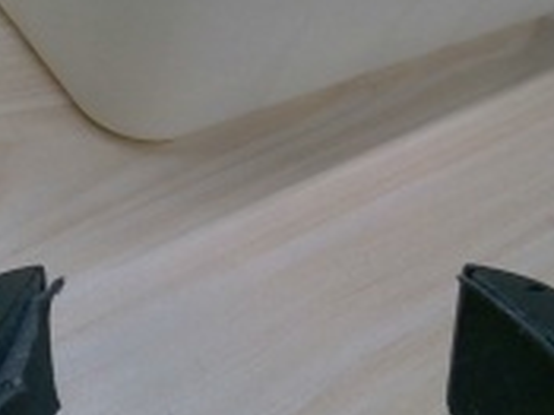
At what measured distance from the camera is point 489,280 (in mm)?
97

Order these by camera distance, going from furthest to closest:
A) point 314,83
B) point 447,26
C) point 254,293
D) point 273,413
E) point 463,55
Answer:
point 463,55, point 447,26, point 314,83, point 254,293, point 273,413

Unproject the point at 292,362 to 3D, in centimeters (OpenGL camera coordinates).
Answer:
(0.4, -4.3, -18.8)

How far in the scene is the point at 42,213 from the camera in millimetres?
185

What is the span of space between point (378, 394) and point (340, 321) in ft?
0.08

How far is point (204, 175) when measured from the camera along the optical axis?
0.22 m

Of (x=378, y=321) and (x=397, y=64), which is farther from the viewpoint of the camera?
(x=397, y=64)

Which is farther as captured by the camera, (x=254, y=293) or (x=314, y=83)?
(x=314, y=83)

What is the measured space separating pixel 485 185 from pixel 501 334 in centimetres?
18.9

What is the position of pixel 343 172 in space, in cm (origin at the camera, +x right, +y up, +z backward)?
(2.2, 1.2, -24.4)

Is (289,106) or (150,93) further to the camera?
(289,106)

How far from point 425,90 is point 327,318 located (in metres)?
0.13

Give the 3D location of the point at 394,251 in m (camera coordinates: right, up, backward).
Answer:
(0.037, -0.015, -0.230)

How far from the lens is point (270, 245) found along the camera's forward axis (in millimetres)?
211

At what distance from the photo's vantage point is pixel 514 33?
1.172 feet

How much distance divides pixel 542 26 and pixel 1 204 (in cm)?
29.6

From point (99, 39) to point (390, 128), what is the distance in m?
0.12

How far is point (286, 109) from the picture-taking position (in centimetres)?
25.4

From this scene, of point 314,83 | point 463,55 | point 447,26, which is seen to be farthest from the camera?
point 463,55

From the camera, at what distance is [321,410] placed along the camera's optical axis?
7.16 inches

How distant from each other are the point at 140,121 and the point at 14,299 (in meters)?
0.12

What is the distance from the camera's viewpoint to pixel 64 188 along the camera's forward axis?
19.3 cm

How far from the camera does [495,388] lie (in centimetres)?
9.1
